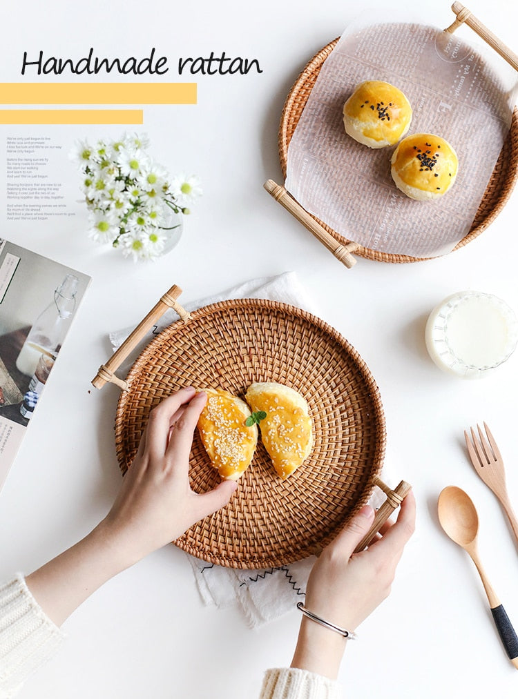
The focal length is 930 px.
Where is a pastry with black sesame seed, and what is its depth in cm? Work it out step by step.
Position in the image: (424, 166)
Opposite edges: (417, 199), (431, 133)
Size in pixels = sqrt((431 - 417)**2 + (199 - 133)**2) = 67 px
Physical size ~ 6.9 cm
Distance from the camera = focal length * physical size / size in pixels = 930 * 6.9 / 67 = 95.8 cm
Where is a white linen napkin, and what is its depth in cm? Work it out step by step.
Position in the image: (258, 582)
Opposite edges: (239, 286), (255, 624)
Size in pixels = sqrt((255 - 239)**2 + (624 - 286)**2) = 338 px
Physical size ~ 36.0 cm
Distance from the camera = focal length * physical size / size in pixels = 930 * 36.0 / 338 = 99.1 cm
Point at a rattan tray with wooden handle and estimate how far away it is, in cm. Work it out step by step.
Position in the image: (232, 368)
Opposite edges: (165, 294), (364, 544)
Size in pixels = sqrt((364 - 165)**2 + (544 - 294)**2) = 320 px
Physical size ~ 33.3 cm
Distance from the camera = focal length * physical size / size in pixels = 930 * 33.3 / 320 = 96.8 cm
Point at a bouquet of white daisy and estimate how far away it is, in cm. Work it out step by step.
Position in the image: (132, 196)
Opposite edges: (85, 141), (165, 245)
Size in pixels = sqrt((165 - 85)**2 + (245 - 141)**2) = 131 px
Physical size ~ 12.0 cm
Distance from the camera = focal length * physical size / size in pixels = 930 * 12.0 / 131 = 85.2 cm
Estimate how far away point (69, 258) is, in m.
1.01
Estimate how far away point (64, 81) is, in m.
1.01
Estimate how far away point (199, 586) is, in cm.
98.6
